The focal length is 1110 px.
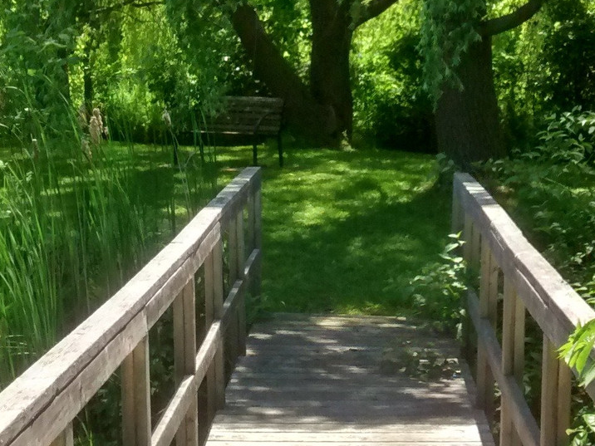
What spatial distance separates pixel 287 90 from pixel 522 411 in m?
10.8

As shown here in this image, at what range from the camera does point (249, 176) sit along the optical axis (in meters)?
5.74

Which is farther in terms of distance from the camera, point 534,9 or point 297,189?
point 297,189

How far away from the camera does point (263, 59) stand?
45.2ft

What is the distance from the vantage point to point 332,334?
6.37m

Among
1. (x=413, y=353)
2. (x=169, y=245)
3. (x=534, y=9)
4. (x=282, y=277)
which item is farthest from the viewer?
(x=534, y=9)

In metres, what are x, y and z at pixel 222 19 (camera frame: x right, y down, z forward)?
(-0.53, -1.43, 7.73)

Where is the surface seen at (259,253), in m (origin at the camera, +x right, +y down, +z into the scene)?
(-0.22, 0.18, 6.51)

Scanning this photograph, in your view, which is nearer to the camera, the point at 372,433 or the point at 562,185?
the point at 372,433

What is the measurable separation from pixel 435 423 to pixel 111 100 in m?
2.29

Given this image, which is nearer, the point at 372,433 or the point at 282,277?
the point at 372,433

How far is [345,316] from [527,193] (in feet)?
4.52

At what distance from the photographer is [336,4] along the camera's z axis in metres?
13.7

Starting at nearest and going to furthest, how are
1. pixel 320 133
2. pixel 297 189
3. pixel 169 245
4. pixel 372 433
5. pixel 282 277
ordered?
pixel 169 245 → pixel 372 433 → pixel 282 277 → pixel 297 189 → pixel 320 133

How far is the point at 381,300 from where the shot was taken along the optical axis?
7563 millimetres

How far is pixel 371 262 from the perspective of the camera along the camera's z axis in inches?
338

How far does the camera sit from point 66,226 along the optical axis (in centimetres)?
448

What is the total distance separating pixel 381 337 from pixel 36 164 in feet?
8.28

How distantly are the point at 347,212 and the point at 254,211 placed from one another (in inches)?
166

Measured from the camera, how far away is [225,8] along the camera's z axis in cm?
764

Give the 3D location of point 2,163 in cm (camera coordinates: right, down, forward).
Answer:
(-128, -26, 480)

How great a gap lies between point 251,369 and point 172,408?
1.99 meters

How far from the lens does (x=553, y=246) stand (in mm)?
5337
